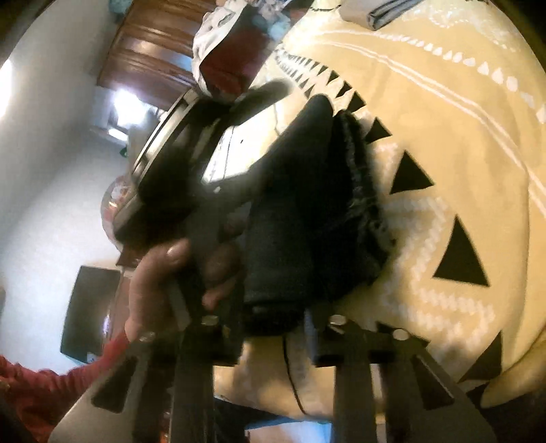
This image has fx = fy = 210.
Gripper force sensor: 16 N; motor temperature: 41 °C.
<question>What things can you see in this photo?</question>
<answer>There is a dark folded cloth, a yellow patterned bedspread, a folded grey cloth near the top edge, a person's hand and arm, and the black gripper.</answer>
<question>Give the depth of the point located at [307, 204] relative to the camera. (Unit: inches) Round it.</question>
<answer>6 inches.</answer>
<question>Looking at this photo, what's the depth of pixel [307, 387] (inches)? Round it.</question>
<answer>5 inches.</answer>
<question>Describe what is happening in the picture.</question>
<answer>A black gripper is at a dark piece of folded cloth on a yellow patterned bedspread, with a person's hand and red-sleeved arm to the left.</answer>
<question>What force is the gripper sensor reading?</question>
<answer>The gripper force sensor reads 16 N.</answer>
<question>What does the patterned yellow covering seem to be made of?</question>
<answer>It seems to be made of woven fabric.</answer>
